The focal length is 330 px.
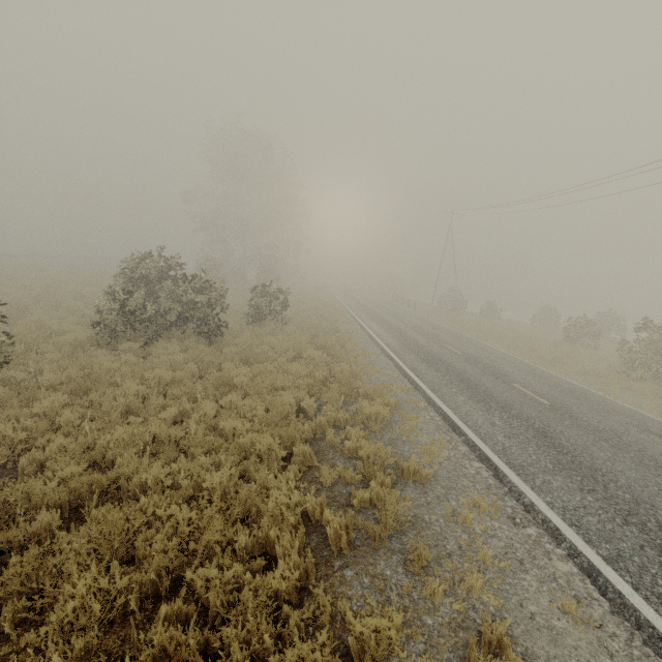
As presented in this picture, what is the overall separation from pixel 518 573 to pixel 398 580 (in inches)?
66.1

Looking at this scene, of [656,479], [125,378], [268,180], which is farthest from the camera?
[268,180]

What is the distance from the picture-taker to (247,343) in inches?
511

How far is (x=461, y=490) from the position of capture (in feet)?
19.6

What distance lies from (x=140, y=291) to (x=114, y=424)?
7329mm

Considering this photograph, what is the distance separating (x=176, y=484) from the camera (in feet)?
17.4

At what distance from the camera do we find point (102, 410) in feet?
22.9

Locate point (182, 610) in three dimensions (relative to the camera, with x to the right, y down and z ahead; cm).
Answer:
(-155, 292, 346)

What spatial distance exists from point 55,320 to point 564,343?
95.9 ft

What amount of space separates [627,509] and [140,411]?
9.63 metres

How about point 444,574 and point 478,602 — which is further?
point 444,574

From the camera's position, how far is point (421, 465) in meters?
5.98

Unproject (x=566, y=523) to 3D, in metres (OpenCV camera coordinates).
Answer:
(3.69, 3.02, 5.19)

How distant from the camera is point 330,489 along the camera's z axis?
5.66m

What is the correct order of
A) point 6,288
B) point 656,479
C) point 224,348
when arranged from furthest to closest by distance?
point 6,288 → point 224,348 → point 656,479

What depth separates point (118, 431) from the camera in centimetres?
588

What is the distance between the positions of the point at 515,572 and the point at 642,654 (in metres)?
1.25

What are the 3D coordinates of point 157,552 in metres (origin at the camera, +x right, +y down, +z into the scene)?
(-2.08, 2.66, 3.96)

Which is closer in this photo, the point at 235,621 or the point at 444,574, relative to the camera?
the point at 235,621

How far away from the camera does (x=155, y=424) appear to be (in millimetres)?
6980

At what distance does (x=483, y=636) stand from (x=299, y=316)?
19166mm

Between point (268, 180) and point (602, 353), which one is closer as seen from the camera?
point (602, 353)
